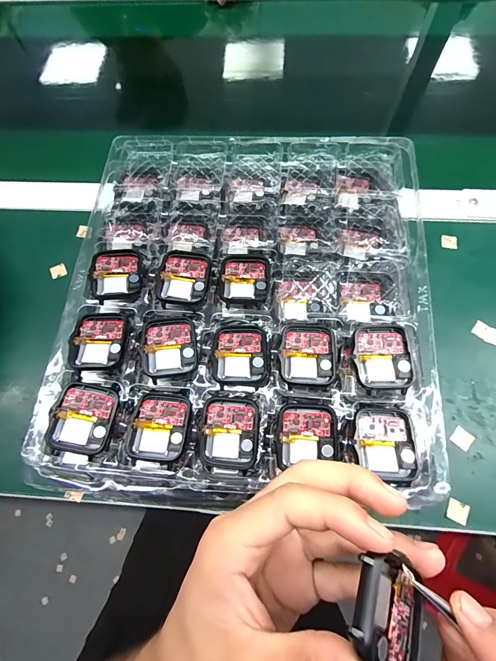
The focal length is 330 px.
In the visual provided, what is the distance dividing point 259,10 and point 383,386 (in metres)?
0.677

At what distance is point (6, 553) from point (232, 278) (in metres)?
1.067

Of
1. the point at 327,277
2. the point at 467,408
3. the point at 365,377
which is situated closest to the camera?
the point at 365,377

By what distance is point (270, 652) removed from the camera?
0.132 metres

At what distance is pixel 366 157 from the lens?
0.950ft

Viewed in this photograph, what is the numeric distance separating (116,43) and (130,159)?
36.77 inches

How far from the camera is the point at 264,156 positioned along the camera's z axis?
299 millimetres

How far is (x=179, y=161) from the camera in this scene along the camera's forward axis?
30.1 centimetres

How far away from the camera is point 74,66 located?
1.380m

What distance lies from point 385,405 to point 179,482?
0.142m

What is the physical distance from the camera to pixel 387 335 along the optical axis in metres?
0.225

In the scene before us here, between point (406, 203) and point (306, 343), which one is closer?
point (306, 343)

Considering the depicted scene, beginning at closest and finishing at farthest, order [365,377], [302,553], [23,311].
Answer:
[302,553] < [365,377] < [23,311]

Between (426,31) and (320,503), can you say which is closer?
(320,503)

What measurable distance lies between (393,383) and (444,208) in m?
0.257

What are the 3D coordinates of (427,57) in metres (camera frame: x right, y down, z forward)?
(0.326, -0.497, 0.594)

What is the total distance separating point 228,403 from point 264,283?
0.092 metres

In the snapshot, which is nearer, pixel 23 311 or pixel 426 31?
pixel 23 311

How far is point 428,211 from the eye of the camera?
362 mm

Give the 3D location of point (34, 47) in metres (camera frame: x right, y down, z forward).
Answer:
(-0.484, -0.642, 0.742)

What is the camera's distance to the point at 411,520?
0.261 metres

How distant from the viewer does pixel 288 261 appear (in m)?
0.260

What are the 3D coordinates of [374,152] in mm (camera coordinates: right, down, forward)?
(111, -157, 288)
